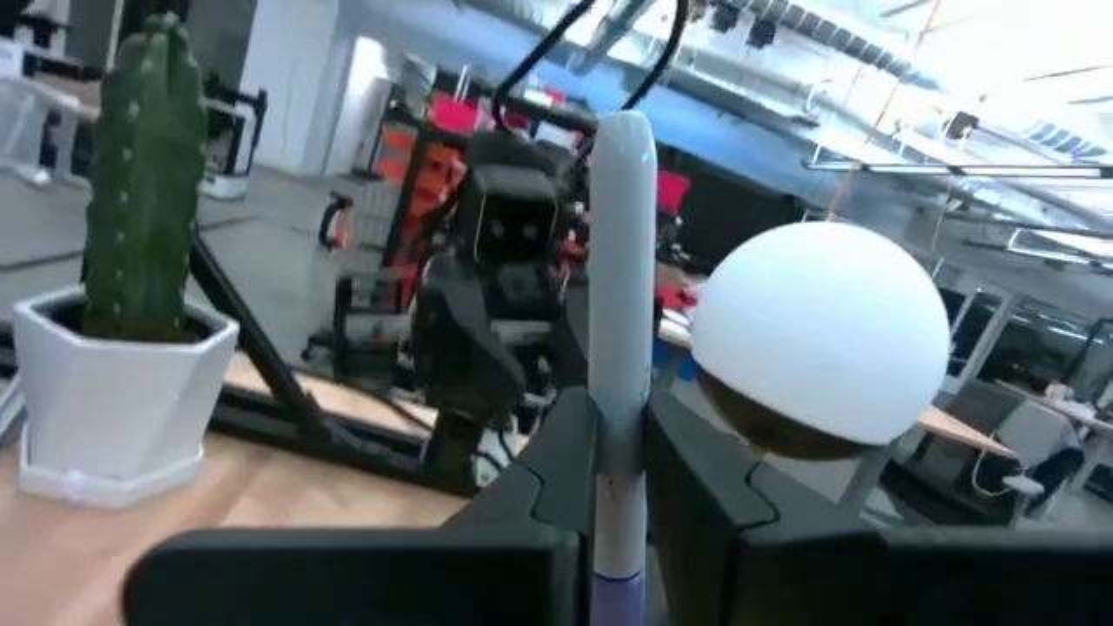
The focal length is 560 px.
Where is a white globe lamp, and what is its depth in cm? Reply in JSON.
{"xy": [821, 329], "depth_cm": 40.4}
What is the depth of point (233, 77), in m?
4.881
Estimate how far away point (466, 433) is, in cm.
60.5
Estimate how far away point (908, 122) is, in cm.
444.1
